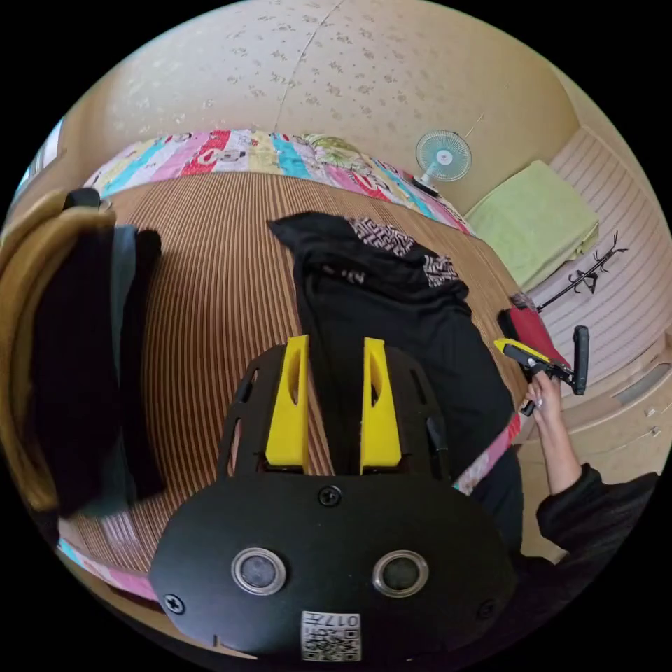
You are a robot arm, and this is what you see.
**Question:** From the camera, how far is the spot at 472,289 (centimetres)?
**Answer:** ~53.4 centimetres

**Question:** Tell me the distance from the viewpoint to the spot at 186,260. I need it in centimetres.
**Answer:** ~23.5 centimetres

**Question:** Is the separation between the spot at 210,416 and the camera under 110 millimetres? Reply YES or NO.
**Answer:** NO

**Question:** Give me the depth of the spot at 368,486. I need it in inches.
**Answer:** ~1.9 inches

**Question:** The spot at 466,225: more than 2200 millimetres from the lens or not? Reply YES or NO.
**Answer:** NO

